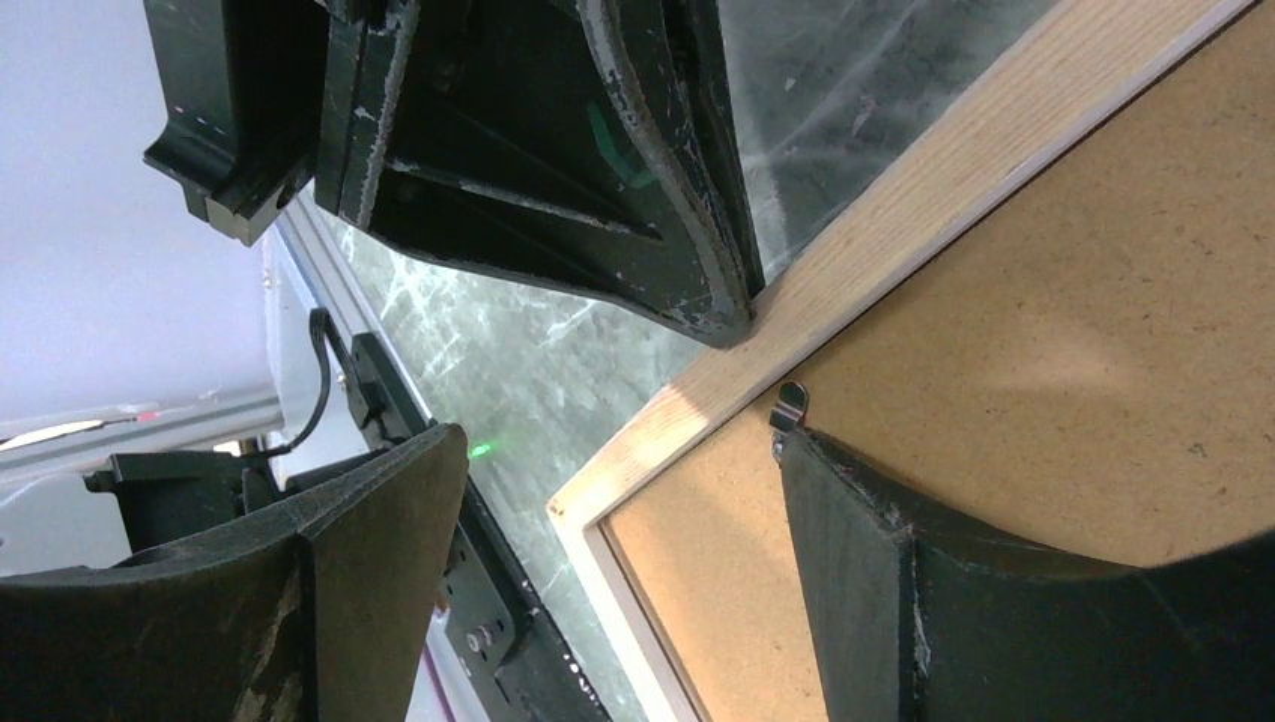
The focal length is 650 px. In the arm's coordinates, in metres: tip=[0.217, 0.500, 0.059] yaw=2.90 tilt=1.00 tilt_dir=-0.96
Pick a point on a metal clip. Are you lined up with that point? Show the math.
Metal clip: pixel (794, 399)
Spot straight below the gripper: (696, 416)
Error right in the image ≈ 0.023 m
Error up in the image ≈ 0.009 m
Image right, in the arm's axes = (cos(yaw), sin(yaw)) = (cos(2.90), sin(2.90)) = (-0.971, 0.239)
Image up, in the arm's axes = (-sin(yaw), cos(yaw)) = (-0.239, -0.971)
Move = error right * image right + error up * image up = 0.023 * (-0.971, 0.239) + 0.009 * (-0.239, -0.971) = (-0.024, -0.003) m
New position = tip + move = (0.217, 0.500) + (-0.024, -0.003) = (0.193, 0.497) m
Length of the move = sqrt((-0.024)^2 + (-0.003)^2) = 0.024 m
Lined up (within 0.02 m)? 0.024 >= 0.02, so no
